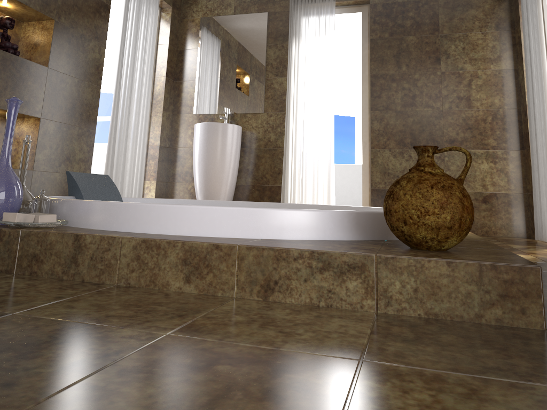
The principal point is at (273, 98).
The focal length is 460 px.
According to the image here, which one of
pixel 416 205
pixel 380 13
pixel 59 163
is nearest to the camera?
pixel 416 205

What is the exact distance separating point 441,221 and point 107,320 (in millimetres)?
773

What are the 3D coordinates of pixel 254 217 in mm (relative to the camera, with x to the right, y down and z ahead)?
(-56, 341, 1333)

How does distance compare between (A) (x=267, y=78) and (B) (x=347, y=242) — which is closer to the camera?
(B) (x=347, y=242)

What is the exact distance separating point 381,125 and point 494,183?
1057mm

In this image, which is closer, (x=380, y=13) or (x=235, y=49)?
(x=380, y=13)

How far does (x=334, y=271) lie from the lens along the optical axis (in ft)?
3.50

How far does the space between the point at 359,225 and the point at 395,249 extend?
24 cm

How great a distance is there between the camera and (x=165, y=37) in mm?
4896

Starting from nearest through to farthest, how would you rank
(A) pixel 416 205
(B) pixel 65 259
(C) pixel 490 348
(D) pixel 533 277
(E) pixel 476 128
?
1. (C) pixel 490 348
2. (D) pixel 533 277
3. (A) pixel 416 205
4. (B) pixel 65 259
5. (E) pixel 476 128

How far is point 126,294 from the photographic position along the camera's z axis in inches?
43.4

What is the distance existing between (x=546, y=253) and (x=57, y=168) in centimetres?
314

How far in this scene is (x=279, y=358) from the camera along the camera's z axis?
0.70 metres

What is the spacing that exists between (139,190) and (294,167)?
1431 millimetres

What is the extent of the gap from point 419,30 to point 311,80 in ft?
3.68

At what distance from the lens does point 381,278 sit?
103cm

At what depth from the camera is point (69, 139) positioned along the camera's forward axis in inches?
134

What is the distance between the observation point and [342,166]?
22.4ft

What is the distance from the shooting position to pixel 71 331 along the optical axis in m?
0.80

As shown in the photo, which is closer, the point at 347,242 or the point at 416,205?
the point at 416,205

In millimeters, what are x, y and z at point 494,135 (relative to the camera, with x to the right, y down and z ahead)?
(1909, 314, 3981)

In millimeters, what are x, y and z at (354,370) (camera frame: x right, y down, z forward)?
(117, 392, 665)

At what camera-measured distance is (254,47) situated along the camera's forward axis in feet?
15.7
